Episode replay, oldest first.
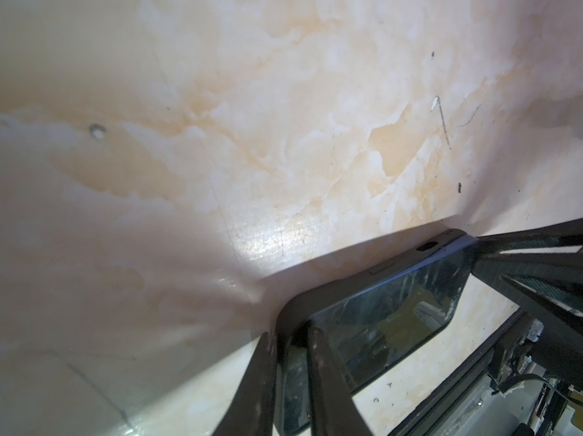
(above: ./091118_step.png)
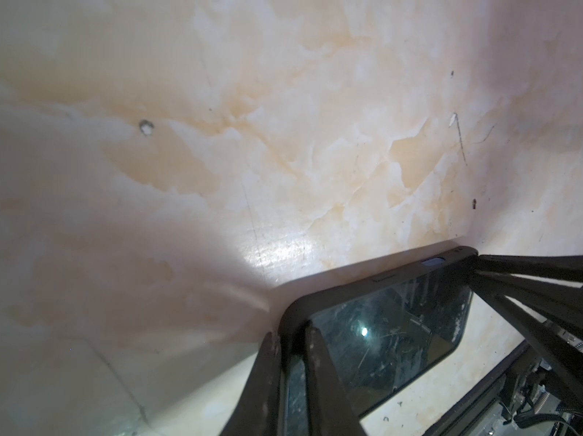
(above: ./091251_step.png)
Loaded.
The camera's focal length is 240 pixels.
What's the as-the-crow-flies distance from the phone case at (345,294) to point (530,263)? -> Just about 11.9 cm.
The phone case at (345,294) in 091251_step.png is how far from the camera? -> Estimated at 10.8 cm.
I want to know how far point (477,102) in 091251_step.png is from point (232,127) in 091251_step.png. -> Around 14.2 cm.
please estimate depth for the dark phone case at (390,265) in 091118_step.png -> Estimated at 12.7 cm.
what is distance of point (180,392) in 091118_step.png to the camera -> It's 9.3 cm away.
